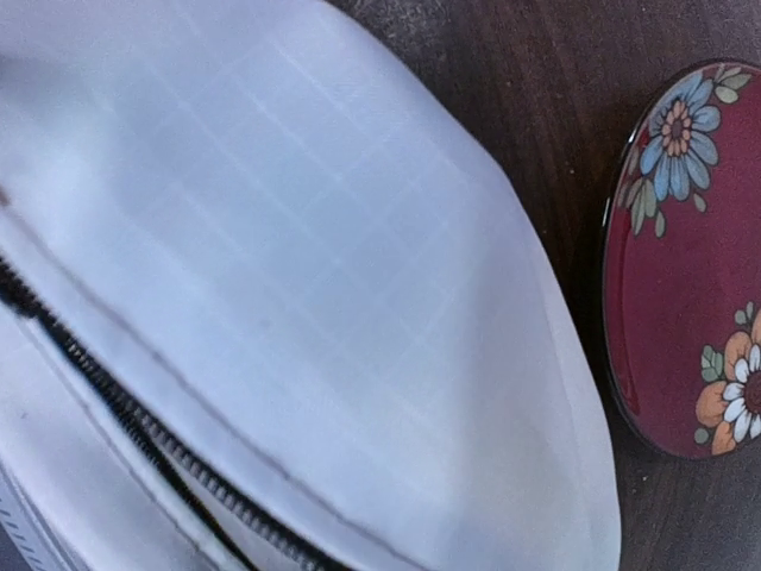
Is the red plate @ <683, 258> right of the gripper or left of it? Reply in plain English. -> Right, no doubt.
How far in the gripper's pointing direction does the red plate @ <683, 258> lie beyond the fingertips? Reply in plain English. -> I'd say 49mm.
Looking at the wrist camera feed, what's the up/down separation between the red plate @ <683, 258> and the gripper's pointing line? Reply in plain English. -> 48mm up in the wrist view.
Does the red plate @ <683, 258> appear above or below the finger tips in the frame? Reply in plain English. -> The red plate @ <683, 258> appears above the finger tips in the frame.
